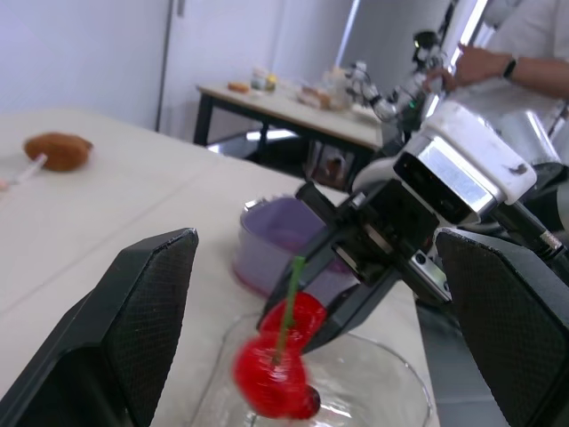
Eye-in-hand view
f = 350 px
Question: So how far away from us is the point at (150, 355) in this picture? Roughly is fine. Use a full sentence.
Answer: The distance between the lens and the point at (150, 355) is 7 centimetres.

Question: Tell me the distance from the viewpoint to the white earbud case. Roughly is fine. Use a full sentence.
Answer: The camera can't see the white earbud case from here.

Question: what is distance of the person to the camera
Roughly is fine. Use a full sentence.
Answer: Looking through the camera, the person is about 96 centimetres away.

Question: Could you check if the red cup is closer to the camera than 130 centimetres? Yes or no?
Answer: I'd need a view that shows the red cup, and this one doesn't.

